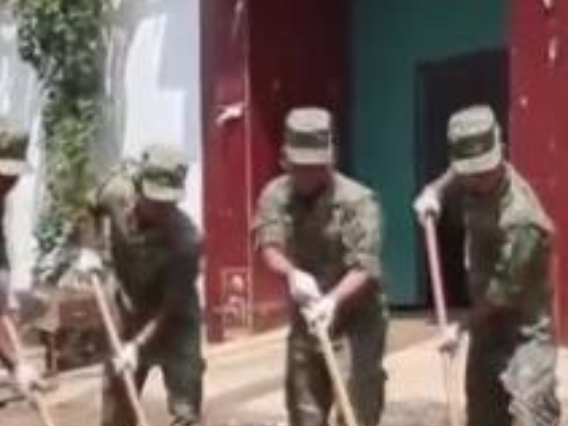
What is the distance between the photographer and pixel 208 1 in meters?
16.4

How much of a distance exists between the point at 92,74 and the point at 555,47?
18.9ft

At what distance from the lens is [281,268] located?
734 centimetres

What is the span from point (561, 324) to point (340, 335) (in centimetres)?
583

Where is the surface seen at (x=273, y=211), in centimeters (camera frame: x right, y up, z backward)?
(-4, 0, -764)

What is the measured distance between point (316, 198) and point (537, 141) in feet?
19.2

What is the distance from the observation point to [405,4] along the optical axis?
16201 millimetres

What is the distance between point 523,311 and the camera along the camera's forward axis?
23.4 feet

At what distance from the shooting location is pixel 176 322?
775 cm

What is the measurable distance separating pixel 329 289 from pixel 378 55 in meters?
9.09

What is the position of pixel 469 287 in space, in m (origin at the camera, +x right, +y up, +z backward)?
(0.65, -0.26, -7.32)

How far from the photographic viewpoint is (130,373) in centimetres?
767

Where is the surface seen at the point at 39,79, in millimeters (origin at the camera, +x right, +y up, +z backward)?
(-2134, 1161, -18282)

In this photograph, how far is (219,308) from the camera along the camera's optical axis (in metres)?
16.3

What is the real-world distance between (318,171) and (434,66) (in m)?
8.56

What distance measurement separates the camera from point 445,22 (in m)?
15.8

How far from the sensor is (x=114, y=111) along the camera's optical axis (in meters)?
17.6
